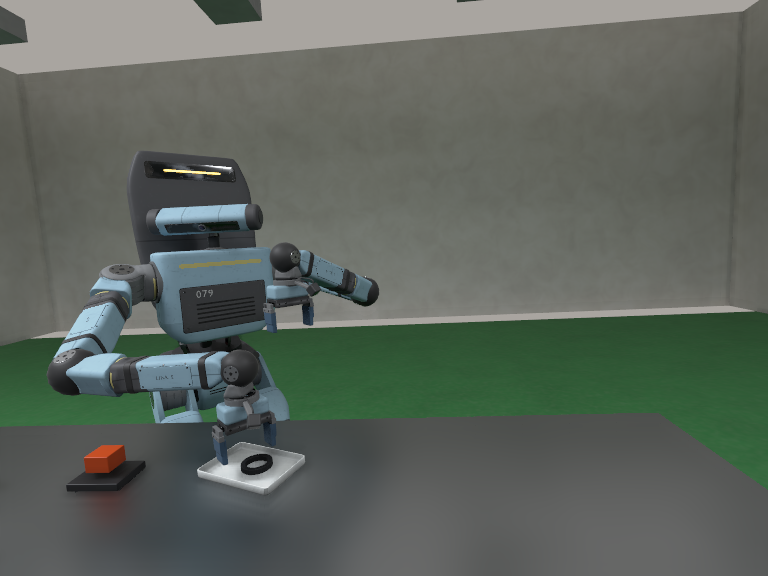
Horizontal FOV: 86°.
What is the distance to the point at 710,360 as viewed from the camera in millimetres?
3883

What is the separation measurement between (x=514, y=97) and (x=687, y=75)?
251.3 cm

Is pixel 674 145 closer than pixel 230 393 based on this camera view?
No

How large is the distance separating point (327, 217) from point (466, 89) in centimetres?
291.5

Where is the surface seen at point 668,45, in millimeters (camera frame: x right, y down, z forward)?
(4182, -3565, 6006)

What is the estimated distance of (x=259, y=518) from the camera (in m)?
0.72

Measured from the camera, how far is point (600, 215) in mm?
6352

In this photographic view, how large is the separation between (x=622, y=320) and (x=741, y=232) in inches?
93.52

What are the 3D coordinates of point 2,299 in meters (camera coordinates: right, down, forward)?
(-5.855, 0.176, 6.270)

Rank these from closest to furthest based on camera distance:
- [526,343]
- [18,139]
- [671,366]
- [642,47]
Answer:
[671,366]
[526,343]
[642,47]
[18,139]

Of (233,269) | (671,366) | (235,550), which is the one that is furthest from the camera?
(671,366)

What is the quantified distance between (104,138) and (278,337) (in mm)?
4515

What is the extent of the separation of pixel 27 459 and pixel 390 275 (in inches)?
228.94

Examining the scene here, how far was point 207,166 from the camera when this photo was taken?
1547 millimetres

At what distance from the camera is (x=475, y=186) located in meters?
6.42

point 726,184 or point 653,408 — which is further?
point 726,184

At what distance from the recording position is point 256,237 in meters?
6.75

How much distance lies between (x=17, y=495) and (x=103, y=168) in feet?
24.65

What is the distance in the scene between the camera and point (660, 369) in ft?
12.18

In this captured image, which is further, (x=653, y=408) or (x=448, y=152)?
(x=448, y=152)

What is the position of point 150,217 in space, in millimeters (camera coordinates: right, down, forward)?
(-762, -230, 1334)

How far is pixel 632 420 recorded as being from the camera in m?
1.01

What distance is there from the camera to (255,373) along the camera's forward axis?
0.84 m
